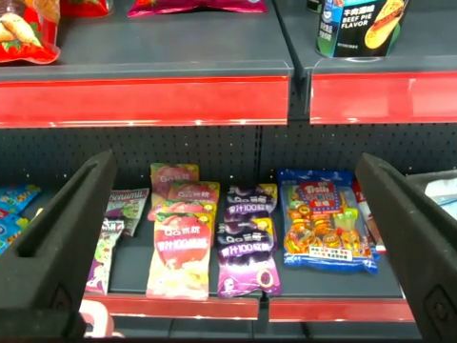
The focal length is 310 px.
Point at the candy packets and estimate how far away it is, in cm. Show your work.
Pixel: (244, 243)
Opposite edges: (218, 259), (271, 256)
Span in the image = sqrt((271 - 218)^2 + (259 - 256)^2) = 53 px
Actual span: about 9.8 cm
Distance = focal length * actual span / span in the image = 310 * 9.8 / 53 = 57.3 cm
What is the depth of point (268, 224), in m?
0.620
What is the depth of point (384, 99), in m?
0.244
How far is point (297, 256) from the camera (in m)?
0.553
